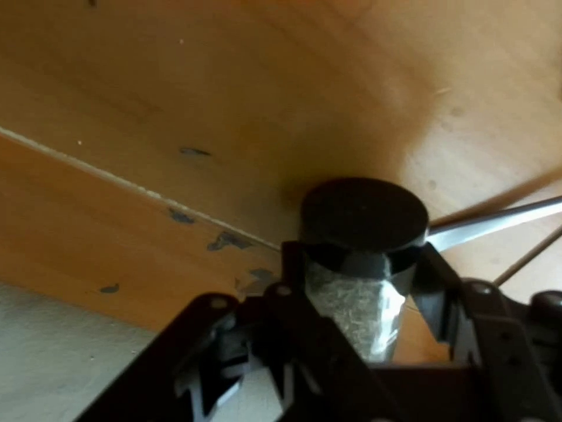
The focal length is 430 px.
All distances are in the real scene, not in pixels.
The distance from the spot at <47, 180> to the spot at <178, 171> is 5.2 cm.
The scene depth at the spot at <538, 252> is 19.6 cm.
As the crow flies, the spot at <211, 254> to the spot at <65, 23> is 10.4 cm.
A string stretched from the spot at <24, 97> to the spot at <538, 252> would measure 21.9 cm.
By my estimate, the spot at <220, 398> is 11.5 cm from the camera.
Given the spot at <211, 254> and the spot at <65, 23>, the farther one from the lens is the spot at <211, 254>.
